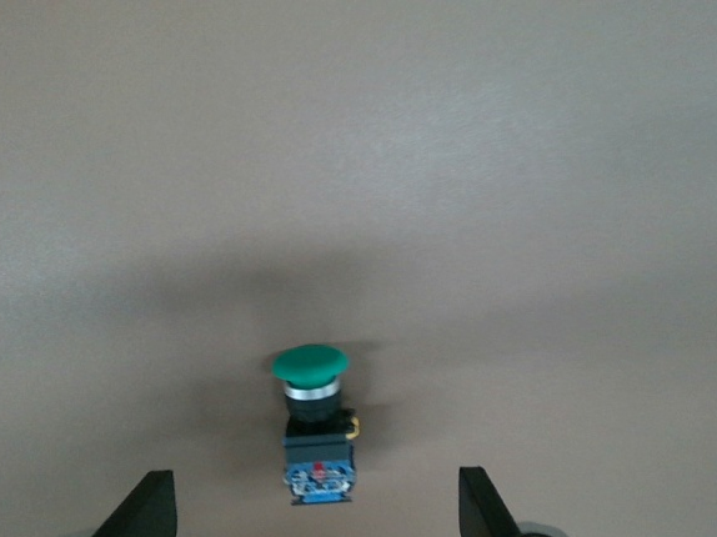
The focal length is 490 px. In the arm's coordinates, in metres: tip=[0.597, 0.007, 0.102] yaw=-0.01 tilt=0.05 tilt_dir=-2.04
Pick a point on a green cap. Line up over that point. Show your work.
Green cap: pixel (309, 367)
Going straight down, the gripper lands at: (329, 395)
Offset right in the picture ≈ -0.009 m
Offset up in the picture ≈ 0.014 m
Picture right, in the arm's axes = (cos(yaw), sin(yaw)) = (cos(-0.01), sin(-0.01)) = (1.000, -0.010)
Picture up, in the arm's axes = (-sin(yaw), cos(yaw)) = (0.010, 1.000)
Move = offset right × picture right + offset up × picture up = -0.009 × (1.000, -0.010) + 0.014 × (0.010, 1.000) = (-0.009, 0.014) m
New position = tip + move = (0.597, 0.007) + (-0.009, 0.014) = (0.588, 0.021) m
Distance to move = √((-0.009)² + 0.014²) = 0.017 m
Lined up already (within 0.02 m)? 0.017 < 0.02, so yes
